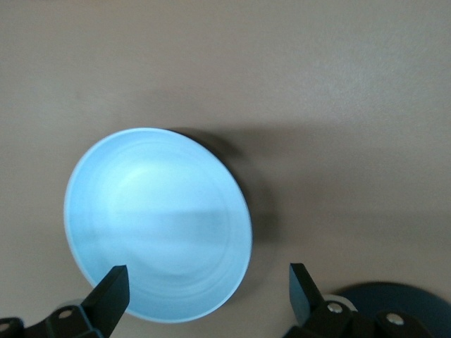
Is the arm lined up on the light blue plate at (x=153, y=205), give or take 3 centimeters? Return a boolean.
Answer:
False
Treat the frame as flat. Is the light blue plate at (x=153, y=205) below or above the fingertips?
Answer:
Above
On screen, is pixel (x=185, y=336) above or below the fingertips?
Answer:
Below
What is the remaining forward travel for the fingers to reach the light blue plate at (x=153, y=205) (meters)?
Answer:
0.13 meters
